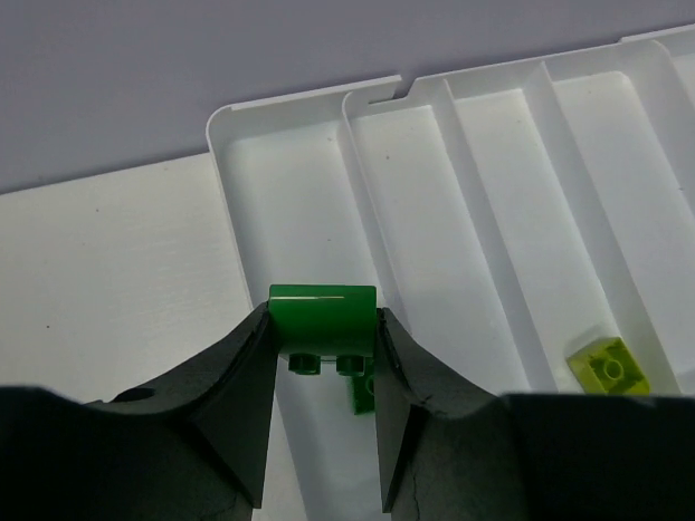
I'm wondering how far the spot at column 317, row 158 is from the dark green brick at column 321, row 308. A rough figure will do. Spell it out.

eight inches

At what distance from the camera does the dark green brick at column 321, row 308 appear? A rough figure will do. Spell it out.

five inches

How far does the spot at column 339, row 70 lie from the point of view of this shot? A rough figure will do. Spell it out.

eleven inches

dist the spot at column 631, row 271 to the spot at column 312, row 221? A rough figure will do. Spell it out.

ten inches

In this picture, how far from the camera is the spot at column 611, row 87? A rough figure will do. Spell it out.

fourteen inches

